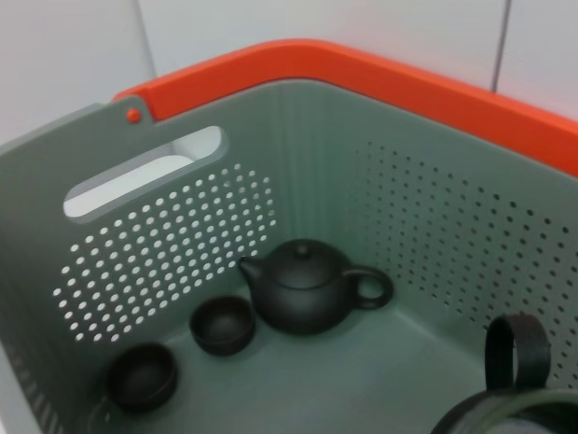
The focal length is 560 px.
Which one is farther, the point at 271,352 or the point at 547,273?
the point at 271,352

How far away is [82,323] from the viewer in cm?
37.7

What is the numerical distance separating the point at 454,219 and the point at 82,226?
0.23 metres

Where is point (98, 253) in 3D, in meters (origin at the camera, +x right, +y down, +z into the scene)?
(-0.123, 0.023, 0.366)

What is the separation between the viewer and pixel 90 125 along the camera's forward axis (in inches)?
13.03

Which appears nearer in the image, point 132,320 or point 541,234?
point 541,234

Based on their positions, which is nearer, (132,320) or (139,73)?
(132,320)

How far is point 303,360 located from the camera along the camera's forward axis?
16.02 inches

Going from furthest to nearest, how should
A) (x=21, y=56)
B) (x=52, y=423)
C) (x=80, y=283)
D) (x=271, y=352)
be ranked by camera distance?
(x=21, y=56)
(x=271, y=352)
(x=80, y=283)
(x=52, y=423)

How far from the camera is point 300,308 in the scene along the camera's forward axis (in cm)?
40.8

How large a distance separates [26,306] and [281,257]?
176 mm

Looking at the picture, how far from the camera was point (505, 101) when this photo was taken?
297mm

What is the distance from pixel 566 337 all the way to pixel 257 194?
0.750 feet

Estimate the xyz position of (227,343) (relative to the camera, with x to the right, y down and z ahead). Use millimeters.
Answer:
(-44, 90, 406)

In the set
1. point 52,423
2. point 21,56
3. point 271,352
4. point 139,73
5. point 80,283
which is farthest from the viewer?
point 139,73

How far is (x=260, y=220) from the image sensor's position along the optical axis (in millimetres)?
446

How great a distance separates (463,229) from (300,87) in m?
0.14

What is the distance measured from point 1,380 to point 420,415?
0.821 ft

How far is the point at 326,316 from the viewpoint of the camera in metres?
0.41

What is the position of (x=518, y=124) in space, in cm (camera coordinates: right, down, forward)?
(11.8, -4.8, 29.2)

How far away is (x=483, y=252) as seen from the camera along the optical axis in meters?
0.35

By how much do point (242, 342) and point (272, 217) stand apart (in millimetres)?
101

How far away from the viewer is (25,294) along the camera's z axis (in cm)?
33.7
